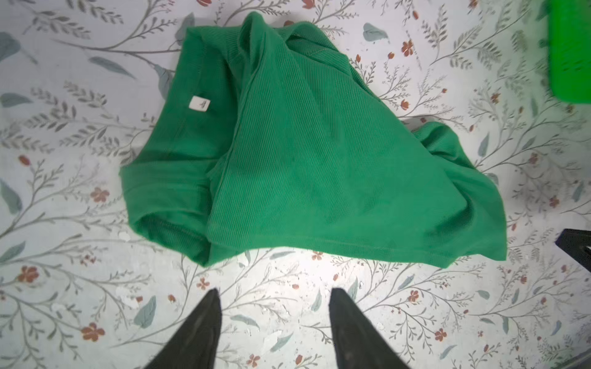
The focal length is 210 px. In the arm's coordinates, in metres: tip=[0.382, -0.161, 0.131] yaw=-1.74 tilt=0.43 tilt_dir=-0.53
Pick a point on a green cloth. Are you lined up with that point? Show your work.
Green cloth: at (298, 165)
Spot straight below the gripper: (259, 233)
Offset right in the picture ≈ 0.035 m
Offset up in the picture ≈ 0.060 m
Picture right, in the arm's axes = (cos(yaw), sin(yaw)) = (cos(-1.74), sin(-1.74)) = (-0.168, -0.986)
Picture up, in the arm's axes = (-sin(yaw), cos(yaw)) = (0.986, -0.168)
Move = offset right × picture right + offset up × picture up = 0.035 × (-0.168, -0.986) + 0.060 × (0.986, -0.168) = (0.053, -0.045) m
Target = tip + move = (0.382, -0.161) + (0.053, -0.045) = (0.435, -0.206) m
Length of the move = √(0.053² + (-0.045)²) = 0.070 m
Lined up (within 0.02 m)? 0.070 ≥ 0.02, so no
